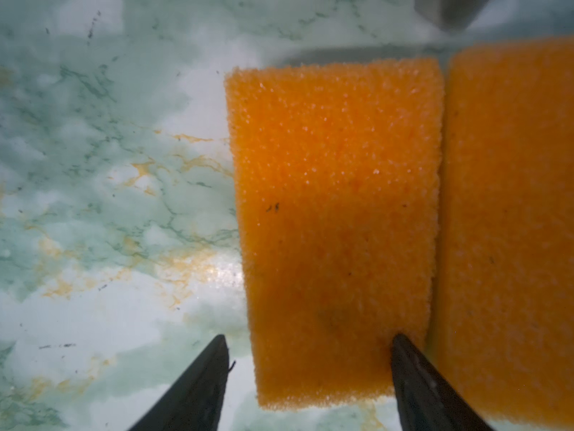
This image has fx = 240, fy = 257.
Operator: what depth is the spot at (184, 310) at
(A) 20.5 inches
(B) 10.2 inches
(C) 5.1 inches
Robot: (C) 5.1 inches
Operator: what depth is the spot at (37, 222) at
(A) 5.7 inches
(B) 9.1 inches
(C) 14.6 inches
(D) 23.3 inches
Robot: (A) 5.7 inches
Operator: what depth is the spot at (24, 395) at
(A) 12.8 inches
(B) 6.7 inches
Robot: (B) 6.7 inches
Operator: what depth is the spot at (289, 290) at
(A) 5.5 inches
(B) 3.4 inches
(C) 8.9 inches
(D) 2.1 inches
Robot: (B) 3.4 inches
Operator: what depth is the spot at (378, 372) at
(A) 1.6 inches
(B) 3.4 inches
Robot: (B) 3.4 inches
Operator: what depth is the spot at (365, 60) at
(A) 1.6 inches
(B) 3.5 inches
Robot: (B) 3.5 inches
